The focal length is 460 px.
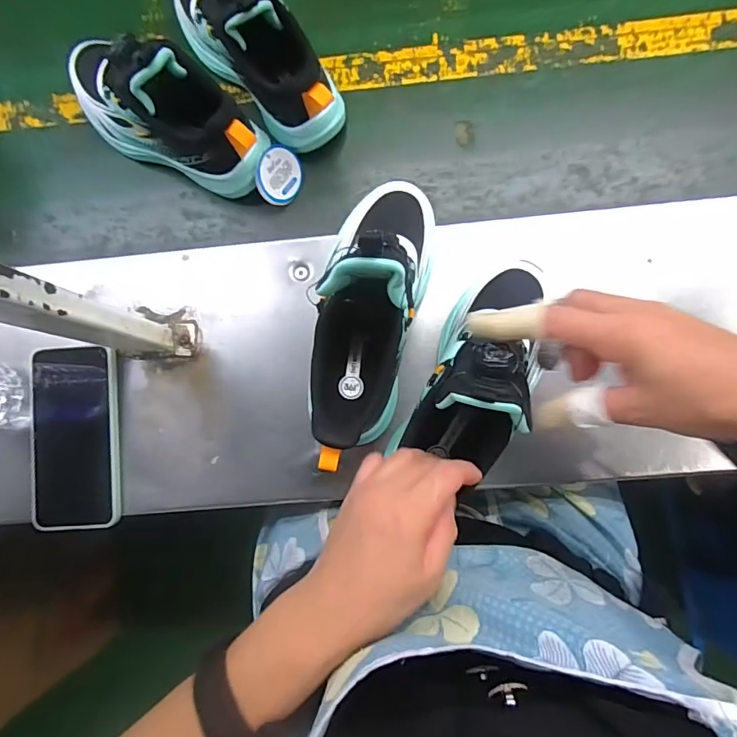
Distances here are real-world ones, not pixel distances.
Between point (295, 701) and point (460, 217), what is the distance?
393mm

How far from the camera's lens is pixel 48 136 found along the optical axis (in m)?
0.475

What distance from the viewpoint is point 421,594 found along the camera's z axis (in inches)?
10.34

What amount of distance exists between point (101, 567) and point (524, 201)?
101.0 centimetres

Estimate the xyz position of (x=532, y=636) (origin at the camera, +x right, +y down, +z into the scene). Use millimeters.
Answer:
(81, 133, 230)

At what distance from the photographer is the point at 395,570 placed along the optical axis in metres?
0.254

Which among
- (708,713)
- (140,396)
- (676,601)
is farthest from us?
(676,601)

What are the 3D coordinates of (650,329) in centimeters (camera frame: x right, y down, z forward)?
(14.2, -2.0, 23.4)

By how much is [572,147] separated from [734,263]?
17.5 cm

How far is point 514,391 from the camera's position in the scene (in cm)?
27.8

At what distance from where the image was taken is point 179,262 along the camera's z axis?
0.430m

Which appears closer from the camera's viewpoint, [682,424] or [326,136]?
[682,424]

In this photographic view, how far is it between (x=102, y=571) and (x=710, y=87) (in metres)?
1.196

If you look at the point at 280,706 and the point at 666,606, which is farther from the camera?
the point at 666,606

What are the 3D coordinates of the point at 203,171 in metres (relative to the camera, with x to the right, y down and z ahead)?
(-0.149, -0.178, 0.419)

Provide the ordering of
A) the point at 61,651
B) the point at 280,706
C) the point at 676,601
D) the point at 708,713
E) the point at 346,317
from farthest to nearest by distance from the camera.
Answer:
the point at 676,601, the point at 61,651, the point at 346,317, the point at 280,706, the point at 708,713

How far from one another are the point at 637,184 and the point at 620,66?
117mm

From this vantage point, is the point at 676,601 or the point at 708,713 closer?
the point at 708,713

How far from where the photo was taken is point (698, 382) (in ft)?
0.722

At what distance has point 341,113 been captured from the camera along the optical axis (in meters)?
0.435

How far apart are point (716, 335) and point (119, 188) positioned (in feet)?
1.675

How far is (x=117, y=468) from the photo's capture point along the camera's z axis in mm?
411

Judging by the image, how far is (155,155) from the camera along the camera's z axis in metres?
0.432
